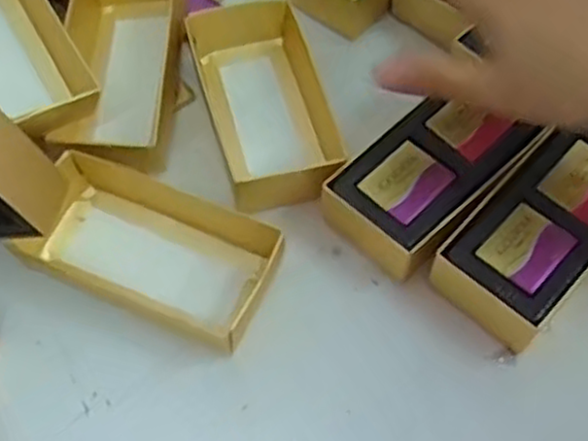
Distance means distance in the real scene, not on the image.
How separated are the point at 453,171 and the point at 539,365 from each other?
99 mm

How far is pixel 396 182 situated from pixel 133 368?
151mm

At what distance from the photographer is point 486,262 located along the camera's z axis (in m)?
0.341

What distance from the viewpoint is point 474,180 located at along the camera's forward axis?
14.11 inches

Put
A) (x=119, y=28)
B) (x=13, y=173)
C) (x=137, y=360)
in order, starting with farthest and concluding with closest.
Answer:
(x=119, y=28), (x=137, y=360), (x=13, y=173)

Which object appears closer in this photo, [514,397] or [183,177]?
[514,397]

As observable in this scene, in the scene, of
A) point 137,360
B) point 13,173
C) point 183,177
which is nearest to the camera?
point 13,173

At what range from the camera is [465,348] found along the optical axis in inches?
13.88

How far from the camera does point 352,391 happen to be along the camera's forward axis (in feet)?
1.119

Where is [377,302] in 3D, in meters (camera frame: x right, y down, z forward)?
(0.040, 0.040, 0.363)

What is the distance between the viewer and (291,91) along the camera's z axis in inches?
16.70

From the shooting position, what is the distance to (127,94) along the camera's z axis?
1.373 feet

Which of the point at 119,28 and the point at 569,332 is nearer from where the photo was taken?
the point at 569,332

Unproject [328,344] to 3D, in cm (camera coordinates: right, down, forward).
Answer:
(1.6, 5.8, 35.2)

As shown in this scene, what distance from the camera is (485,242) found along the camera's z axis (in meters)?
0.346

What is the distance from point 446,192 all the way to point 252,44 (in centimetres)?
15.3

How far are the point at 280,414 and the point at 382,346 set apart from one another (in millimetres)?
57

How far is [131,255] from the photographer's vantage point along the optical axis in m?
0.377

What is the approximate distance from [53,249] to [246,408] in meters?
0.126

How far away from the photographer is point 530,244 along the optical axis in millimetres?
341

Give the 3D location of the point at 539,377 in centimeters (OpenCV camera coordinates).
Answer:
(11.3, 7.2, 34.4)

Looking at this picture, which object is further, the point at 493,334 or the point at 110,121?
the point at 110,121

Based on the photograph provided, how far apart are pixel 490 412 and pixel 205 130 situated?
0.673ft
